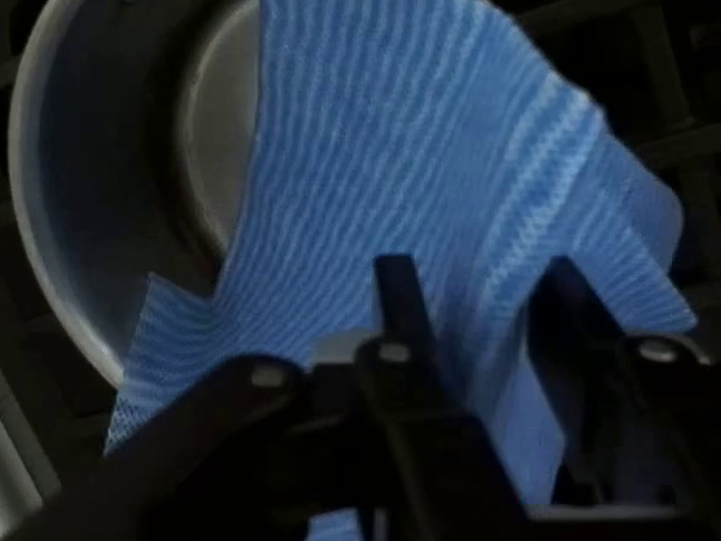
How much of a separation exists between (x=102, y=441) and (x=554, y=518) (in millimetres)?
334

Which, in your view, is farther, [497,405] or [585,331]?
[497,405]

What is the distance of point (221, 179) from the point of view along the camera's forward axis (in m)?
0.31

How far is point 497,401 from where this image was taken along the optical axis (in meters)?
0.17

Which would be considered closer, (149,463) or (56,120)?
(149,463)

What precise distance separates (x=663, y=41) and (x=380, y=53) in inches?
4.42

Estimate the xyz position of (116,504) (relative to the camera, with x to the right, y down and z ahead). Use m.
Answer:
(-0.026, 0.025, 0.095)

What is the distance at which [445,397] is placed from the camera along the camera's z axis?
4.57 inches

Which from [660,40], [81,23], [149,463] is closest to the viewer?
[149,463]

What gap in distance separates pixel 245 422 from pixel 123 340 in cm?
16.4

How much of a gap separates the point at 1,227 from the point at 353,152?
0.21 meters

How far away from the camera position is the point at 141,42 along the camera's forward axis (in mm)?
270

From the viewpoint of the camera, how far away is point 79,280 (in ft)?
0.86

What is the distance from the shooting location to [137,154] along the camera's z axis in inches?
11.57

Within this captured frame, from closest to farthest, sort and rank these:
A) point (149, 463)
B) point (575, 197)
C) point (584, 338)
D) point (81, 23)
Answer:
point (149, 463) < point (584, 338) < point (575, 197) < point (81, 23)

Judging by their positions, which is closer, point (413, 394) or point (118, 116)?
point (413, 394)

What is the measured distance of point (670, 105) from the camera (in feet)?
0.90

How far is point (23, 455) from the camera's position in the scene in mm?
490

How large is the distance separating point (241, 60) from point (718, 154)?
0.16 m

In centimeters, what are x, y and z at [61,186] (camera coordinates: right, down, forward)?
(-9.0, -2.5, 25.8)

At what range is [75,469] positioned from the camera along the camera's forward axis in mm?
407

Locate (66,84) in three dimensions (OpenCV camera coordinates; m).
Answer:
(-0.085, -0.054, 0.247)
